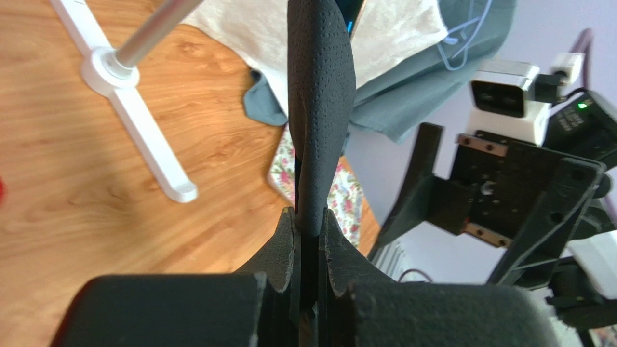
<question>Which is the closer of the two, the spot at pixel (505, 108) or the paper napkin located at (392, 42)?
A: the paper napkin located at (392, 42) B: the spot at pixel (505, 108)</question>
<answer>B: the spot at pixel (505, 108)</answer>
<question>In this image, which is closer: the spot at pixel (188, 152) or the spot at pixel (485, 33)?
A: the spot at pixel (188, 152) B: the spot at pixel (485, 33)</question>
<answer>A: the spot at pixel (188, 152)</answer>
<question>Between the spot at pixel (469, 46) and the spot at pixel (552, 69), which is nearer the lens?
A: the spot at pixel (469, 46) B: the spot at pixel (552, 69)</question>
<answer>B: the spot at pixel (552, 69)</answer>
<question>How far is the spot at pixel (149, 220) from where the picture was taken?
A: 14.9 inches B: 6.8 inches</question>
<answer>A: 14.9 inches</answer>
<question>From the camera, how far is the spot at pixel (188, 125)?
A: 18.7 inches B: 36.1 inches</question>
<answer>A: 18.7 inches</answer>
<question>What is the direct line distance between the paper napkin located at (392, 42) and the spot at pixel (505, 108)?
A: 20.7 inches B: 14.2 inches</question>
<answer>B: 14.2 inches</answer>
<question>I'm wondering how far the spot at pixel (485, 33) is from the spot at pixel (469, 46).
A: 3.0 inches B: 2.0 inches C: 1.4 inches</question>
<answer>C: 1.4 inches</answer>
